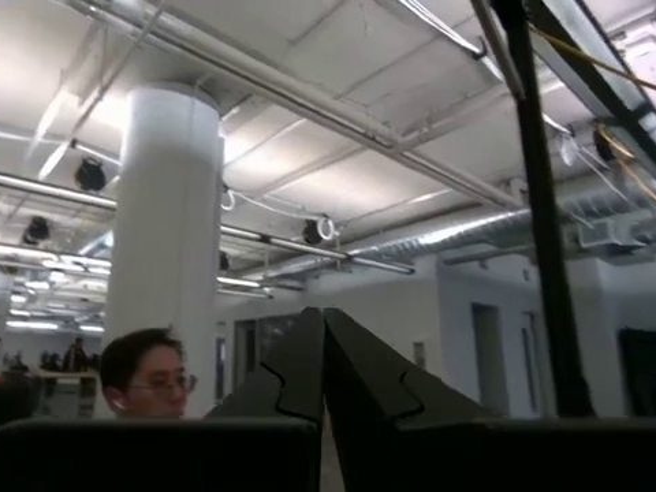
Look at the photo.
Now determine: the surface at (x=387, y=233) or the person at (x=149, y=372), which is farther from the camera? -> surface at (x=387, y=233)
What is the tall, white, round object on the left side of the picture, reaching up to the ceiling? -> It is a thick white column.
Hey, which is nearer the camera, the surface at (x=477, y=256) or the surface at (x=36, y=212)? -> surface at (x=36, y=212)
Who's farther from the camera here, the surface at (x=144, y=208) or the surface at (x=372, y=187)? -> surface at (x=372, y=187)
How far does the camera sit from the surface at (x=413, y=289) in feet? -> 19.3
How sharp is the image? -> Somewhat soft and grainy
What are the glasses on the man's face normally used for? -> They are normally used to help someone see more clearly.
